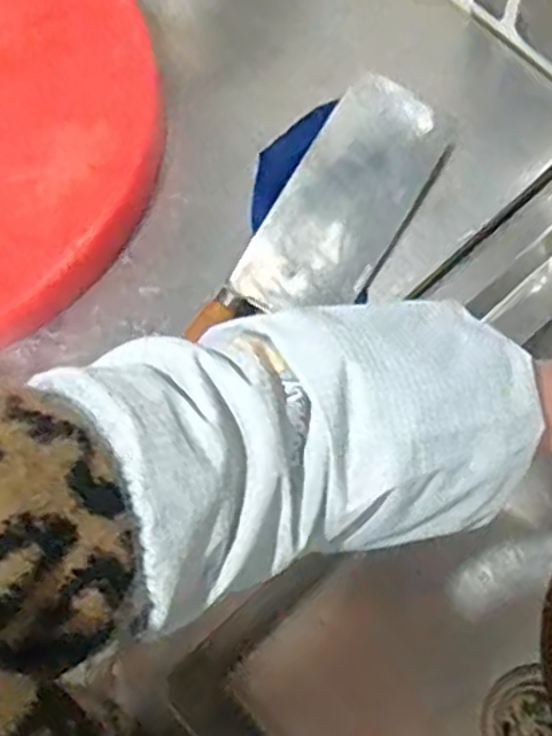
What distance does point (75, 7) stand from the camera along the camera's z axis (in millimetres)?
666

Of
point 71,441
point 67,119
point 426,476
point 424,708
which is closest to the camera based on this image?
point 71,441

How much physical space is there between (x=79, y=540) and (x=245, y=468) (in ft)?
0.241

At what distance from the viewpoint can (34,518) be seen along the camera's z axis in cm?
23.2

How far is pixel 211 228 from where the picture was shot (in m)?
0.690

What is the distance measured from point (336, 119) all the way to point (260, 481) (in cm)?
40.0

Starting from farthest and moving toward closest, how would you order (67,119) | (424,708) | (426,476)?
(424,708)
(67,119)
(426,476)

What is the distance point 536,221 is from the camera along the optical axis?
2.096 ft

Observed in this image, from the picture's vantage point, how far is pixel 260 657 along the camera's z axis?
2.455 ft

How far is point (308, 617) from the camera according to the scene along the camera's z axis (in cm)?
75.8

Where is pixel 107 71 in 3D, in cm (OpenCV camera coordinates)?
(-12.3, -21.7, 63.8)

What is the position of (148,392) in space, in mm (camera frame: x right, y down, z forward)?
(-43, 9, 282)

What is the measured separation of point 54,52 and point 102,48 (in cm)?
4.2

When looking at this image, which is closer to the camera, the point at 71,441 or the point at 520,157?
the point at 71,441

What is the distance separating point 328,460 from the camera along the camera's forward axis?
0.318 metres

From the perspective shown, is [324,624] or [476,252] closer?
[476,252]

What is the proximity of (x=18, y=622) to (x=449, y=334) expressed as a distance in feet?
0.719

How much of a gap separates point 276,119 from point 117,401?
503mm

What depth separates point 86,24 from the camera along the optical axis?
0.659m

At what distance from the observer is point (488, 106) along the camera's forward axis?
26.06 inches

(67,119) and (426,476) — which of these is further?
(67,119)

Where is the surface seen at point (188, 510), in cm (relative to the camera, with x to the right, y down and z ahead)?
(-2.8, 4.8, 26.8)

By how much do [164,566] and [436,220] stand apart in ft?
1.427
